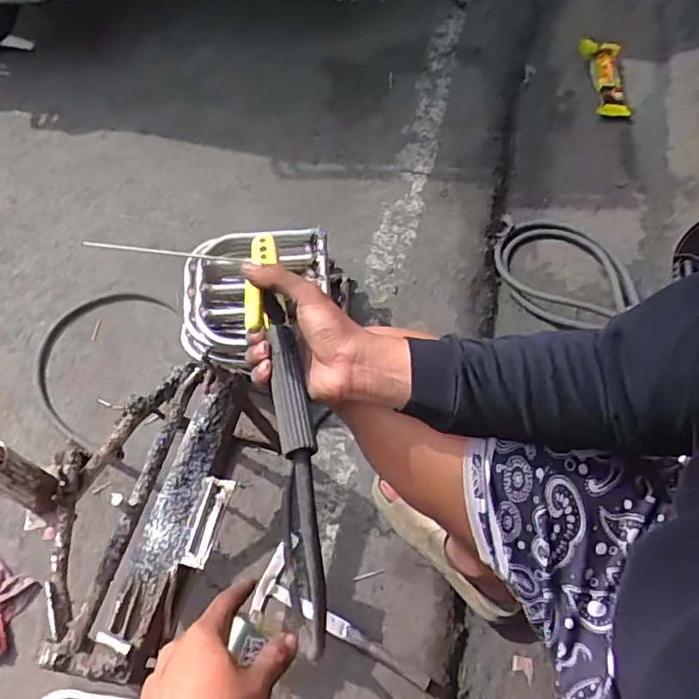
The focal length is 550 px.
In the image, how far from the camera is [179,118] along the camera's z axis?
1.551m

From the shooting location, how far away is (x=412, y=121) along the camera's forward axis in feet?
4.623

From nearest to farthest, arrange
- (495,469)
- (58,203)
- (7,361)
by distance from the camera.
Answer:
(495,469) < (7,361) < (58,203)

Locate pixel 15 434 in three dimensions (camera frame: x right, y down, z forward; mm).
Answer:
(-652, 167, 1082)

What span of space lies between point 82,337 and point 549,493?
98.3 cm

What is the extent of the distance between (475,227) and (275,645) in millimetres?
1029

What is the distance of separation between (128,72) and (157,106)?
108 millimetres

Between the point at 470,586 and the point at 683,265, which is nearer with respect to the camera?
the point at 470,586

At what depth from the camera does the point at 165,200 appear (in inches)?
52.77

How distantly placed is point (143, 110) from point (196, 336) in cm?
100.7

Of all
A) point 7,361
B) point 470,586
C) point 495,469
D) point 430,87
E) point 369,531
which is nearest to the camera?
point 495,469

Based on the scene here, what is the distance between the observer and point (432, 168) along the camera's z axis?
4.354ft

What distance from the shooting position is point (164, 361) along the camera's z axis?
3.625 ft

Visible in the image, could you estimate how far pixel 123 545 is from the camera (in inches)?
26.79

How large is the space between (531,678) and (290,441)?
0.666 meters

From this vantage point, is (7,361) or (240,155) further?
(240,155)

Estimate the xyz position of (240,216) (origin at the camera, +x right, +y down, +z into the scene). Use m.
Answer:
(-0.257, -0.314, 1.312)

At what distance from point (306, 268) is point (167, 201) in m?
0.525

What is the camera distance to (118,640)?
608 mm

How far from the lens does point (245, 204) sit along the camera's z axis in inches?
51.72

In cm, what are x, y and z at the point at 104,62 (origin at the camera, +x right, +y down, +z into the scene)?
(-69.2, -81.1, 156.6)

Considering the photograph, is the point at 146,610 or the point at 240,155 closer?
the point at 146,610

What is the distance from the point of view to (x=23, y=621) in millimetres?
870
